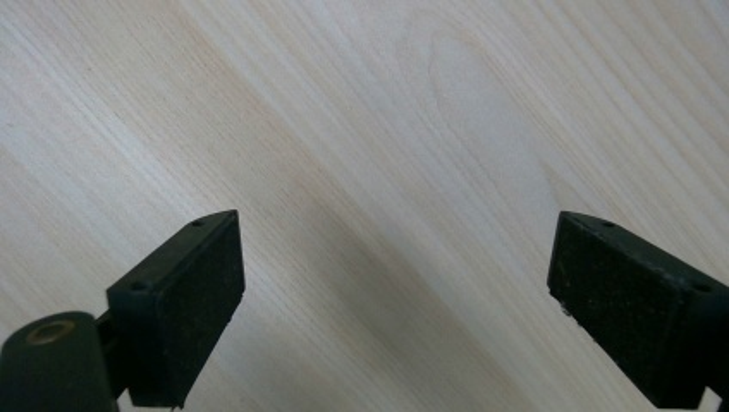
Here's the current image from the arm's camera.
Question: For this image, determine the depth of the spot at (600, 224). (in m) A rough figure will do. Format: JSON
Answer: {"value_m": 0.08}

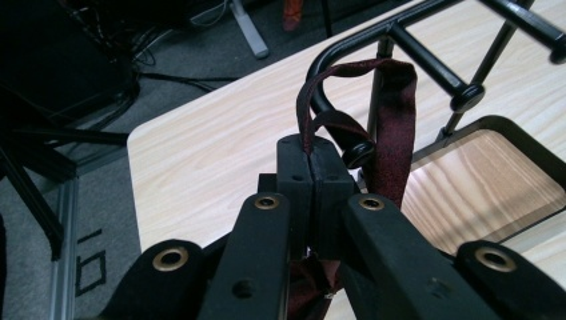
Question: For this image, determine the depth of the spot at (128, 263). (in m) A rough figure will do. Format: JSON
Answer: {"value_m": 0.98}

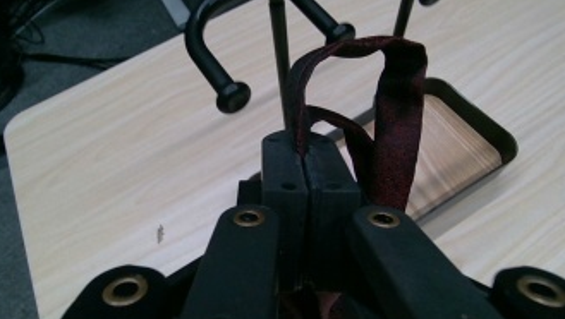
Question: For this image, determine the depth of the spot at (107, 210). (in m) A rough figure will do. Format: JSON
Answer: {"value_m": 0.33}

